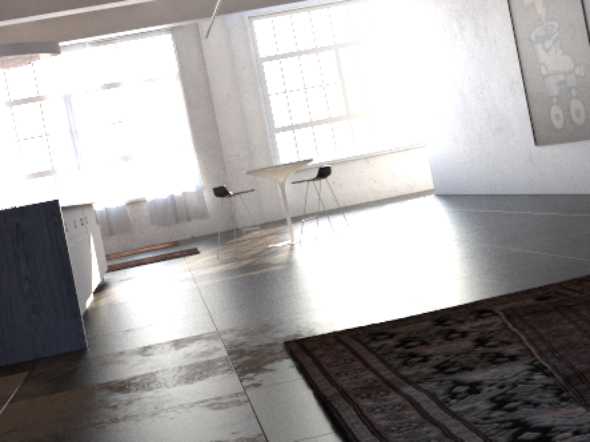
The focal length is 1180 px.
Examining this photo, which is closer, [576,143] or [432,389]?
[432,389]

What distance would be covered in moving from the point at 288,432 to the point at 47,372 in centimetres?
312

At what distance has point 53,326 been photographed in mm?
7551

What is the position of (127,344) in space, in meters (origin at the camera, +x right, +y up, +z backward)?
(-1.03, -0.75, -7.35)

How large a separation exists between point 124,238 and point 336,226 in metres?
6.61

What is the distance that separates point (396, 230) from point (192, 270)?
222 centimetres

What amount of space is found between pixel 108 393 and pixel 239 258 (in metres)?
7.56

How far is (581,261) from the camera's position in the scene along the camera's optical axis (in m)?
6.92

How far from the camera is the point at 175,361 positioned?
6189 mm

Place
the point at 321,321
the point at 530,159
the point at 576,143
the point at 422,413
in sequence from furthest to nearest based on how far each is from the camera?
the point at 530,159
the point at 576,143
the point at 321,321
the point at 422,413

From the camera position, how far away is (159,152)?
21.2m

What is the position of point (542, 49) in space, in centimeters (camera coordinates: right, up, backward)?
(275, 190, -1294)

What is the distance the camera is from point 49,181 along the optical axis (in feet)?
69.4

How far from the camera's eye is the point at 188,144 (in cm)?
2121

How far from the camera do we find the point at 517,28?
13.6 meters

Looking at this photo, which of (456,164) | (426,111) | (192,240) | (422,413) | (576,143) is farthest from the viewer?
(192,240)

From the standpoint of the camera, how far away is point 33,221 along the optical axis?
7.52 m

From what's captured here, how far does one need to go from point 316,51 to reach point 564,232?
13432 mm

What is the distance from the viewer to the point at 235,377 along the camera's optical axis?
5.31 meters

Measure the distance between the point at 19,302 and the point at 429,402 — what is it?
4226mm

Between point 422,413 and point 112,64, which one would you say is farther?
point 112,64

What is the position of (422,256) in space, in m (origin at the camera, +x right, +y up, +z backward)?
(1.00, -0.27, -9.20)

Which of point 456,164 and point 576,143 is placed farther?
point 456,164
